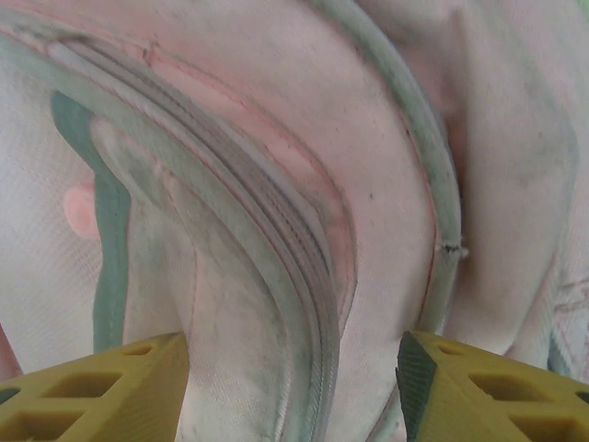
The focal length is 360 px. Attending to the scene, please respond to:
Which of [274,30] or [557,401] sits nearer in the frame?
[557,401]

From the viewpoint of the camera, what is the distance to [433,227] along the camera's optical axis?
0.097 meters

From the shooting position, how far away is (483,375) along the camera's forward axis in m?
0.072

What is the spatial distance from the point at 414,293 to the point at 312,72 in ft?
0.215

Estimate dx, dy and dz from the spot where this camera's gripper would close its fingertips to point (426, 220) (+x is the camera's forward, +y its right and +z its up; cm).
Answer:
(0.3, 3.4, 3.5)

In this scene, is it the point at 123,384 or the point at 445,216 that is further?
the point at 445,216

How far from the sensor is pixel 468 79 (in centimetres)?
8.7

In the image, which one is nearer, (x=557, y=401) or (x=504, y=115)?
(x=557, y=401)

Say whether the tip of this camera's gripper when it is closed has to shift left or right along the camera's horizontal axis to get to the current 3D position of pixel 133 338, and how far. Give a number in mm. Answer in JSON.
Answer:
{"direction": "left", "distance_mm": 47}

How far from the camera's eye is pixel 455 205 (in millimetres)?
95

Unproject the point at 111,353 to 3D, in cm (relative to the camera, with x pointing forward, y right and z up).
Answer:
(7.9, -4.1, -2.9)

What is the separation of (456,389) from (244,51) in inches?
3.33

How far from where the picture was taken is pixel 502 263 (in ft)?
0.320

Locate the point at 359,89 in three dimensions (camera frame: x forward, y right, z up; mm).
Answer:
(87, 15, 32)

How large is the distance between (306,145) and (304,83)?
0.015m

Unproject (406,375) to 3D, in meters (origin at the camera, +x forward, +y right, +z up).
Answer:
(0.091, 0.028, -0.039)

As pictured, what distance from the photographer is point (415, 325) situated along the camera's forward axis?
0.105 m

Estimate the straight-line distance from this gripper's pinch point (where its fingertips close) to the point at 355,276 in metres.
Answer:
0.026

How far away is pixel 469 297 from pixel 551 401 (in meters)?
0.044

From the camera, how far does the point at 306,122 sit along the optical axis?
0.296ft

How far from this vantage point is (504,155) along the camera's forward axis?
89 mm

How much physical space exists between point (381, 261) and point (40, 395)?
80 millimetres

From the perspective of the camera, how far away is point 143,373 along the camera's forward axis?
7.0cm
